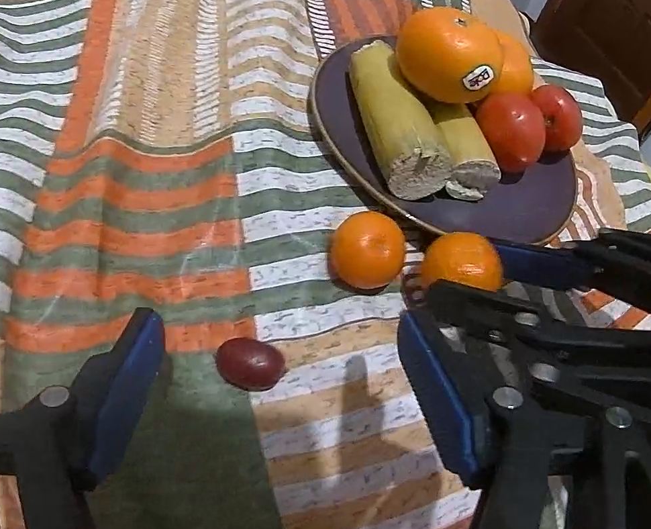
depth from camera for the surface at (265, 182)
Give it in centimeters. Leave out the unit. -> 20.2
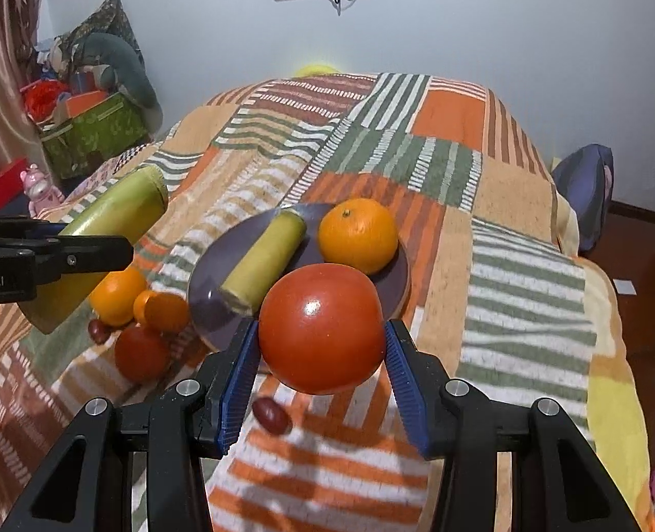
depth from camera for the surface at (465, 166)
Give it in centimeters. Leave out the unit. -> 37.9
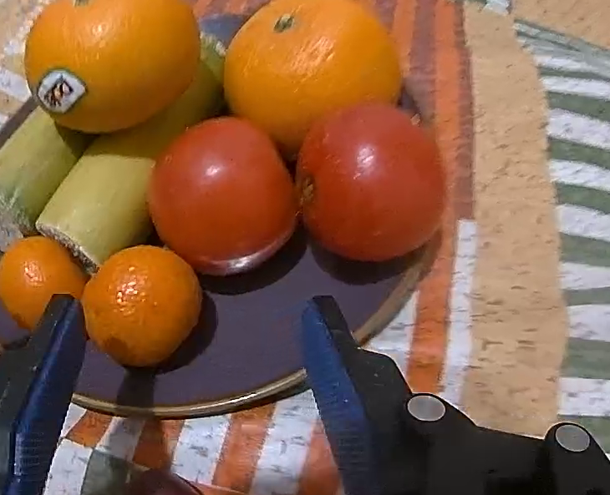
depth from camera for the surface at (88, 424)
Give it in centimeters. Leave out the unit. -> 14.9
